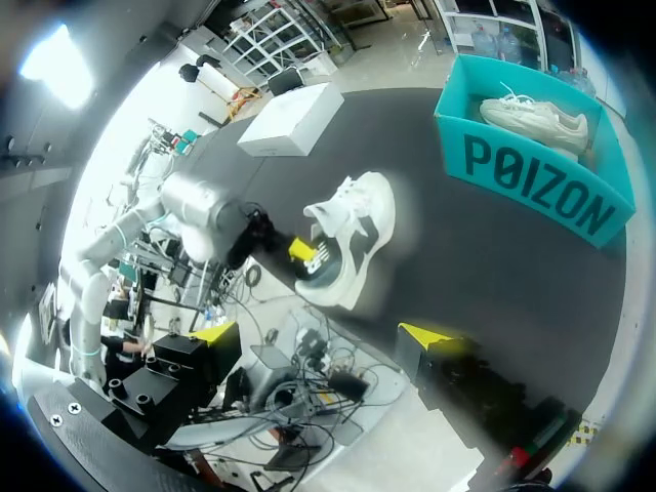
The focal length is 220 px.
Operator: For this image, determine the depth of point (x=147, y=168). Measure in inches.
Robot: 115.0 in
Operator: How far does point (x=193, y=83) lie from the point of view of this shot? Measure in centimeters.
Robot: 307.2 cm
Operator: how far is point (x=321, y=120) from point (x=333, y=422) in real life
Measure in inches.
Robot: 48.3 in
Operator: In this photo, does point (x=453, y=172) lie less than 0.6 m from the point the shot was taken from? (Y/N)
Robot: Y
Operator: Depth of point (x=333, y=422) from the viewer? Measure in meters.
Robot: 0.753 m
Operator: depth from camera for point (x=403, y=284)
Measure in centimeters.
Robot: 36.6 cm
